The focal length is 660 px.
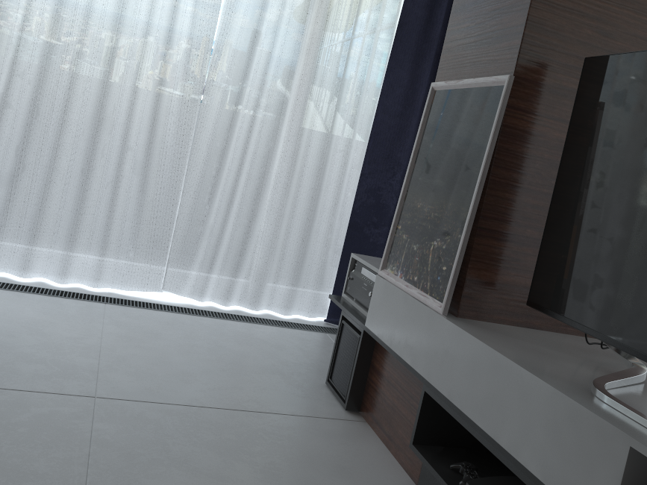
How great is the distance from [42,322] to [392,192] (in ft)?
5.98

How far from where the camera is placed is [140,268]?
3283mm

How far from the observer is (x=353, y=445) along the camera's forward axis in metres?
2.14

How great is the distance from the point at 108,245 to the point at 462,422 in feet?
6.89

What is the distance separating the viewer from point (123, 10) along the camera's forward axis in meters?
2.99

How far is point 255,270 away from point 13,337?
1.31 meters

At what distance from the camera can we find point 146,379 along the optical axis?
2.30m

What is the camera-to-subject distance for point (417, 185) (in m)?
2.22

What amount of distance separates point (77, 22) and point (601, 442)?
2.78 metres

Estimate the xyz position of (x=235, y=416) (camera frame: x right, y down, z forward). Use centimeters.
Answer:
(-28, 55, 216)

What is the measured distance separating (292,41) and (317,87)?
27 cm

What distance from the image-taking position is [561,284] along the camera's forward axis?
1720mm

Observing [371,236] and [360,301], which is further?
[371,236]

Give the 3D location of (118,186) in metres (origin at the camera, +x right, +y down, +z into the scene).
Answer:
(-0.98, -0.27, 3.17)

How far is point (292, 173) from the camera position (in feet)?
11.2

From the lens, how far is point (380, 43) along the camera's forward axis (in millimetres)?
3446

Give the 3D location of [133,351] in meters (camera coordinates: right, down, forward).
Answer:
(-0.71, 0.41, 2.53)

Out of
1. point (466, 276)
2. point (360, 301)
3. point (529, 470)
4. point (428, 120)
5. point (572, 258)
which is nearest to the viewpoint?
point (529, 470)

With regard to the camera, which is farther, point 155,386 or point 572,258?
point 155,386

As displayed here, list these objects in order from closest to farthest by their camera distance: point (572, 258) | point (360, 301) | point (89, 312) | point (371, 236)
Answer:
point (572, 258) < point (360, 301) < point (89, 312) < point (371, 236)

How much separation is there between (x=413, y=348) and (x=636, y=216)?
76 centimetres

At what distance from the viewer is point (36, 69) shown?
2979 millimetres
